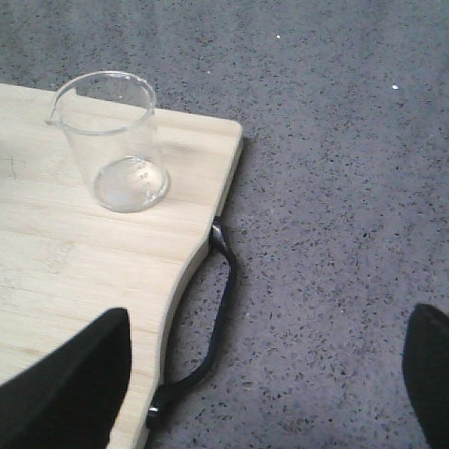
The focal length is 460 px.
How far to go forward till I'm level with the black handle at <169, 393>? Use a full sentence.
For the fingertips to be even with the black handle at <169, 393>, the arm must advance 0.062 m.
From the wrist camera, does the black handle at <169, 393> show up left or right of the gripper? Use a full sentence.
For alignment with the black handle at <169, 393>, the direction of travel is left.
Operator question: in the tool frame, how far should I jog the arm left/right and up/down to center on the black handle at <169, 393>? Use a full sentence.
To line the gripper up with the black handle at <169, 393> in its own frame, it should move 0.046 m to the left and 0.072 m down.
